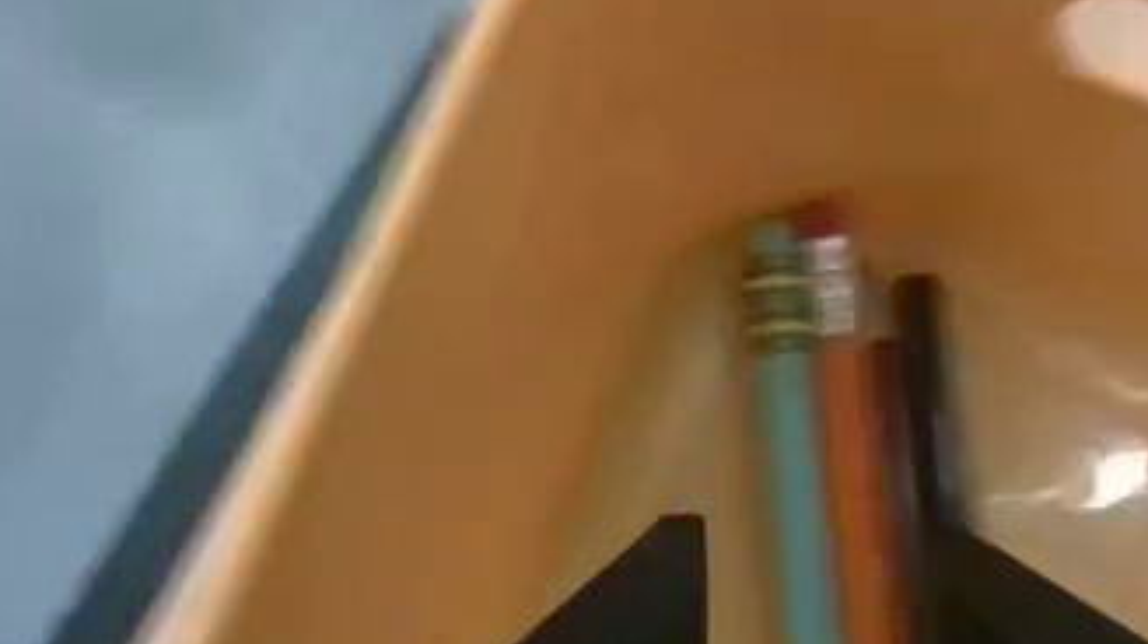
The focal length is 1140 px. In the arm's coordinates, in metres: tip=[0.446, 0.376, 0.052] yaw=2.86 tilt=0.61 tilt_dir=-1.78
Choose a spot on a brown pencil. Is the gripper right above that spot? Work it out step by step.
Brown pencil: pixel (873, 614)
Going straight down, the gripper lands at: (814, 604)
Error right in the picture ≈ 0.008 m
Error up in the picture ≈ -0.002 m
Picture right, in the arm's axes = (cos(yaw), sin(yaw)) = (cos(2.86), sin(2.86)) = (-0.961, 0.278)
Picture up, in the arm's axes = (-sin(yaw), cos(yaw)) = (-0.278, -0.961)
Move = error right × picture right + error up × picture up = 0.008 × (-0.961, 0.278) + (-0.002) × (-0.278, -0.961) = (-0.007, 0.004) m
Goal = tip + move = (0.446, 0.376) + (-0.007, 0.004) = (0.439, 0.380) m
Length of the move = √((-0.007)² + 0.004²) = 0.008 m
Lined up (within 0.02 m)? 0.008 < 0.02, so yes
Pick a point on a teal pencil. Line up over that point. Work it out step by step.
Teal pencil: pixel (778, 302)
Going straight down, the gripper lands at: (814, 604)
Error right in the picture ≈ -0.005 m
Error up in the picture ≈ 0.041 m
Picture right, in the arm's axes = (cos(yaw), sin(yaw)) = (cos(2.86), sin(2.86)) = (-0.961, 0.278)
Picture up, in the arm's axes = (-sin(yaw), cos(yaw)) = (-0.278, -0.961)
Move = error right × picture right + error up × picture up = -0.005 × (-0.961, 0.278) + 0.041 × (-0.278, -0.961) = (-0.007, -0.041) m
Goal = tip + move = (0.446, 0.376) + (-0.007, -0.041) = (0.439, 0.335) m
Length of the move = √((-0.007)² + (-0.041)²) = 0.042 m
Lined up before moving (within 0.02 m)? 0.042 ≥ 0.02, so no
